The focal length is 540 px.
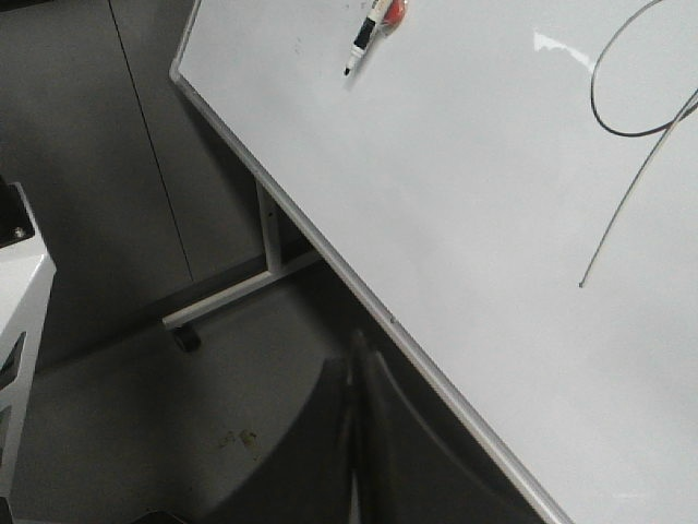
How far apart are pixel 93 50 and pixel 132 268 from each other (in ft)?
1.605

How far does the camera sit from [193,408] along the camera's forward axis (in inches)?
47.57

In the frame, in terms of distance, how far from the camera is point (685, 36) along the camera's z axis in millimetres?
349

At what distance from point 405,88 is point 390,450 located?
47.7cm

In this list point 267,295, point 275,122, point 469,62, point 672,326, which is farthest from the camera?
point 267,295

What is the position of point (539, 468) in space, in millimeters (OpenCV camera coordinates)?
(148, 167, 414)

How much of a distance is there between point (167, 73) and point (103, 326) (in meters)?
0.638

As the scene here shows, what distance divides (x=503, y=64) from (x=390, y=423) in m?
0.419

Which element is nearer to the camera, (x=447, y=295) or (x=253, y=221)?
(x=447, y=295)

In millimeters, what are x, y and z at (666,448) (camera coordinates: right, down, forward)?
(209, 129, 352)

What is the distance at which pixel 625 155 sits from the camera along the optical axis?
0.374 m

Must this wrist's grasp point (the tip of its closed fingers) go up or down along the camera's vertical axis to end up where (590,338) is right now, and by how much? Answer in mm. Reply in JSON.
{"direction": "down", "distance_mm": 32}

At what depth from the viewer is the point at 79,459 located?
1127 millimetres

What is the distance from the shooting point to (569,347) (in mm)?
399

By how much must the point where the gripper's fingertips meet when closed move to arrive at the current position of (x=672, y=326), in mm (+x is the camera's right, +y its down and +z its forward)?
(208, 18, 234)

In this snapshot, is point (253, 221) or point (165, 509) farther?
point (253, 221)

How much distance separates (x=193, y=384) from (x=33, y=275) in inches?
32.80

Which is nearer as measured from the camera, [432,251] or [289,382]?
[432,251]

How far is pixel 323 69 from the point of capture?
59.4 centimetres

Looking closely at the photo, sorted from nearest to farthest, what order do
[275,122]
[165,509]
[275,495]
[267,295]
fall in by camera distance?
[275,495], [275,122], [165,509], [267,295]

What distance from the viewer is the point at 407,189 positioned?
511 millimetres

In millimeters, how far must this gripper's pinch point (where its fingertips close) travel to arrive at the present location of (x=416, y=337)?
393

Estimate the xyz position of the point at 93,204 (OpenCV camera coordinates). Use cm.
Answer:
(-46.1, -8.2, 99.0)

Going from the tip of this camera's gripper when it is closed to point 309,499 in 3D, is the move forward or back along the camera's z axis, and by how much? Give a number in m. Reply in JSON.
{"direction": "back", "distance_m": 0.052}

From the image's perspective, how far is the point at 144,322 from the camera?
130.0 cm

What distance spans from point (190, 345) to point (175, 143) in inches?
21.22

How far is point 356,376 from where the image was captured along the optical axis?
0.330 ft
